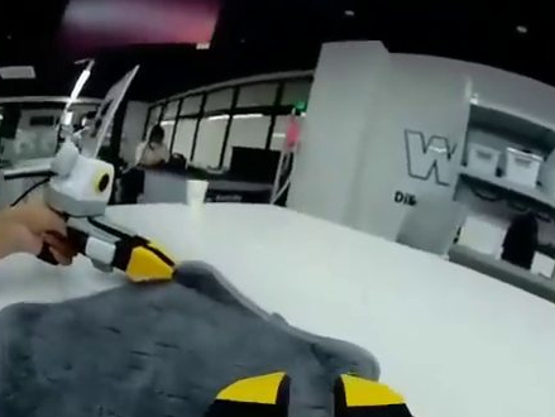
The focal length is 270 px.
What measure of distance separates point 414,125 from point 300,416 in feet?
9.01

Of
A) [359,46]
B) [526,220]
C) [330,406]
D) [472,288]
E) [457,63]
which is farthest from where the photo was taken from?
[359,46]

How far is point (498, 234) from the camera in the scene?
1531mm

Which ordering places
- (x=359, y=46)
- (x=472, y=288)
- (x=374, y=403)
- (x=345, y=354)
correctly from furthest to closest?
(x=359, y=46), (x=472, y=288), (x=345, y=354), (x=374, y=403)

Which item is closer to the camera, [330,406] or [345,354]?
[330,406]

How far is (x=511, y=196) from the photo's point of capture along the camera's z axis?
170.4 centimetres

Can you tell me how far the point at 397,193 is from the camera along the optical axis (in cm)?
242.0

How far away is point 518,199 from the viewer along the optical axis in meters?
1.66

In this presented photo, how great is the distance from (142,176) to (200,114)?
9.371 ft

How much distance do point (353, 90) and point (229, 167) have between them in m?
2.52

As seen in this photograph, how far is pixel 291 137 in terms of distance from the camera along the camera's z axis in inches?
108.95

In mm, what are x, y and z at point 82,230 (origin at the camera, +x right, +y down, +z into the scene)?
(-205, 12, 226)

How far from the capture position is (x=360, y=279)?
17.24 inches

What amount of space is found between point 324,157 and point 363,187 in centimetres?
50.4

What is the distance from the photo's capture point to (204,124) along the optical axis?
16.545 feet

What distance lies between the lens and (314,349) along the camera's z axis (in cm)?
18.0

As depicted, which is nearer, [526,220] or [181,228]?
[181,228]

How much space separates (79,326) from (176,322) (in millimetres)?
89

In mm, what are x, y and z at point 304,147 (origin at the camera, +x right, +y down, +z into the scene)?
(274, -666, 2828)

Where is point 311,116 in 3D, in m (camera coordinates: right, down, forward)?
(0.347, -1.005, 2.776)

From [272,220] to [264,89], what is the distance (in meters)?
3.87

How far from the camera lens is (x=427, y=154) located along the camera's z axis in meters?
2.25
